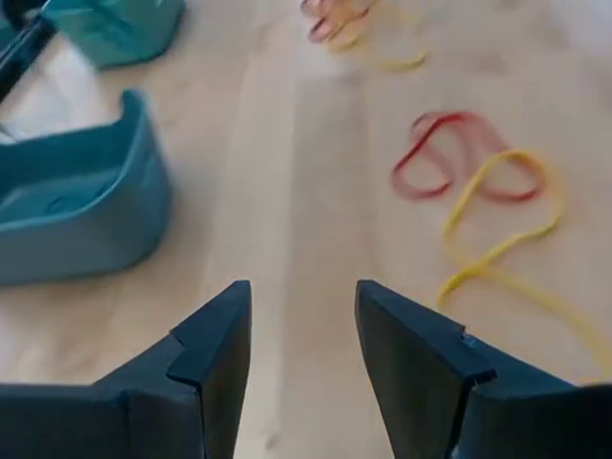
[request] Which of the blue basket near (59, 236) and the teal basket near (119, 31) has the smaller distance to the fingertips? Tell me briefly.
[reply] The blue basket is closer.
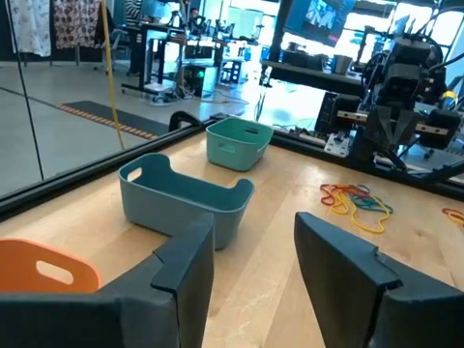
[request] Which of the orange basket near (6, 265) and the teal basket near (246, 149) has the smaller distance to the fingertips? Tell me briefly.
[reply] The orange basket is closer.
